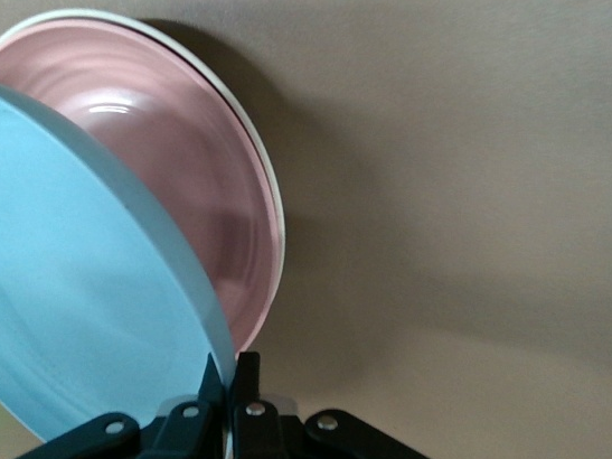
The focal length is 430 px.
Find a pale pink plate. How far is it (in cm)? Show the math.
Pixel: (182, 158)
Endpoints: (38, 16), (281, 272)
Size in pixels = √((281 − 38)² + (272 − 16)²) = 353 px
Real size ≈ 15.8 cm
Distance = focal length × real size / size in pixels = 430 × 15.8 / 353 = 19.2 cm
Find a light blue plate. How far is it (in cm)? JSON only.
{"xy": [48, 259], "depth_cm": 18.2}
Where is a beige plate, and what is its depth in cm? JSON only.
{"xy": [276, 208], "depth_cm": 19.4}
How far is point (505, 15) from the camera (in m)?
0.161
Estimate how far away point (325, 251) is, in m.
0.222
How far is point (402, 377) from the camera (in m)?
0.236
